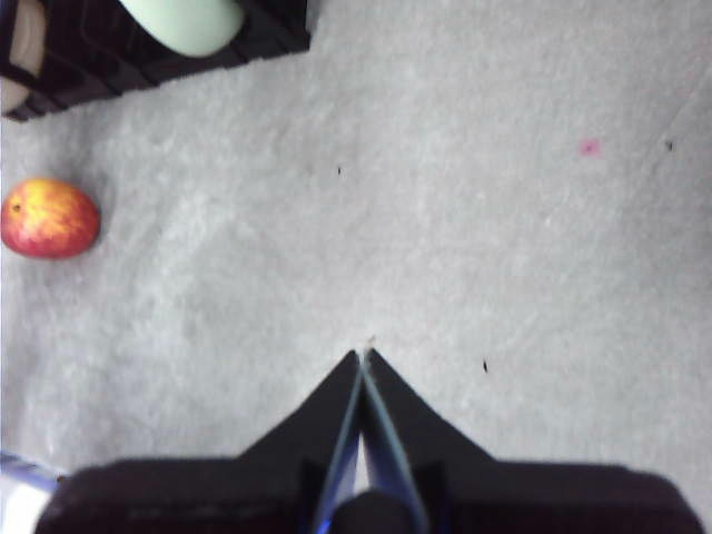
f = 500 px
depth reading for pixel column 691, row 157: 0.247 meters
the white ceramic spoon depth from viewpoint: not in frame
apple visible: yes
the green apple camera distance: green apple not visible
